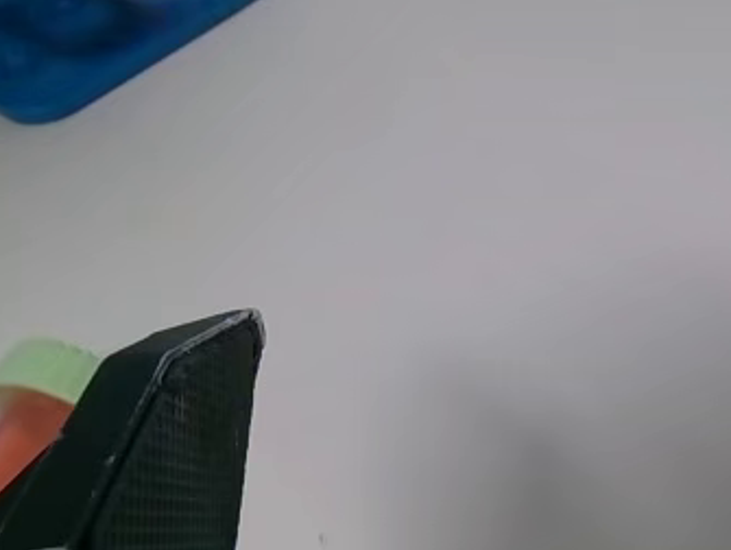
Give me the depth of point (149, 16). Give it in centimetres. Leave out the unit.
31.1
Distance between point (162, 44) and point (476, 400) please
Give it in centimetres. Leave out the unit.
18.2
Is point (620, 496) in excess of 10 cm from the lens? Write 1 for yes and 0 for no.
1
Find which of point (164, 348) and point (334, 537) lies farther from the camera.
point (334, 537)
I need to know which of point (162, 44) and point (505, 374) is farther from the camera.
point (162, 44)
